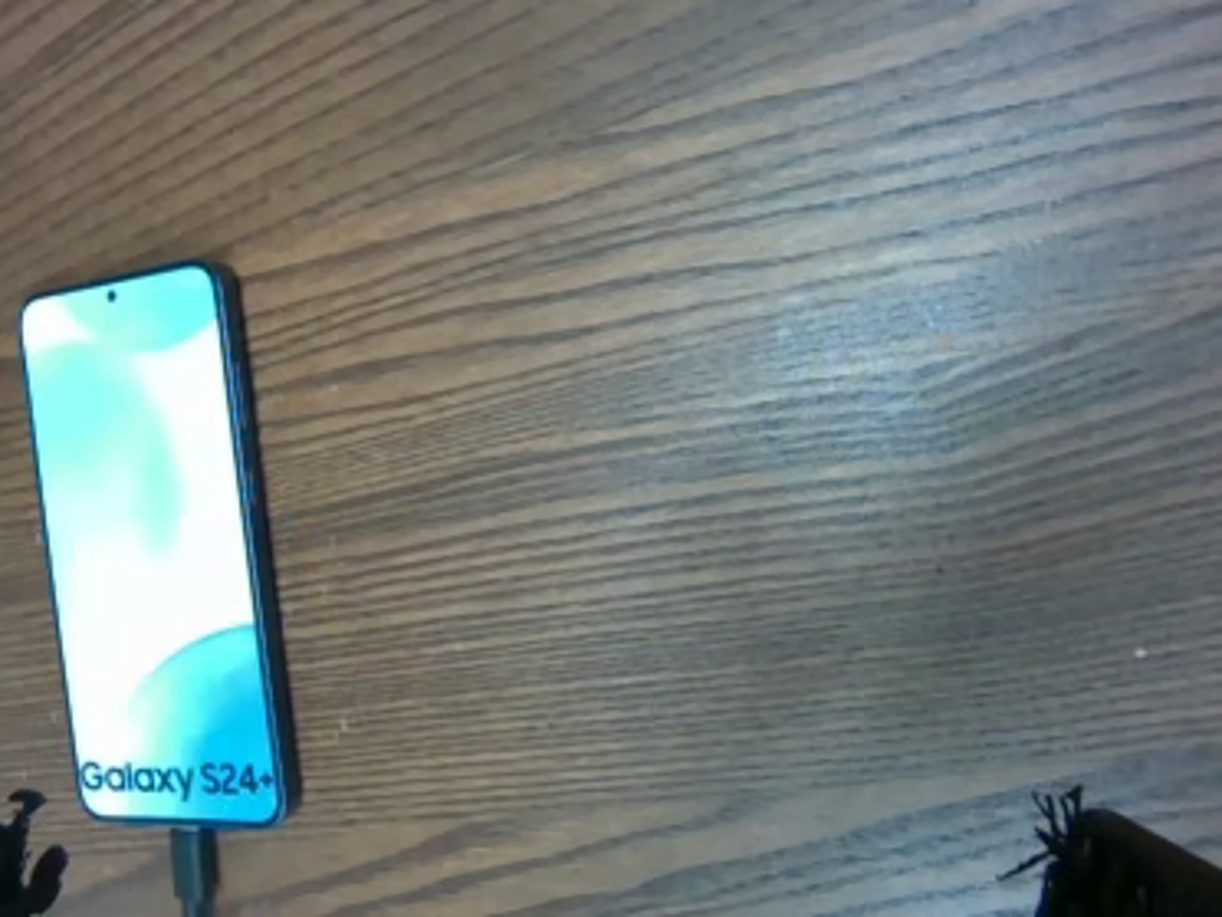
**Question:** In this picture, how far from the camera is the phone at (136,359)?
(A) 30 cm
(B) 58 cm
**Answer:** (A)

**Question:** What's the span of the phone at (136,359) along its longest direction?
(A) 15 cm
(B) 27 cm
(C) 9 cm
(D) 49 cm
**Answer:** (A)

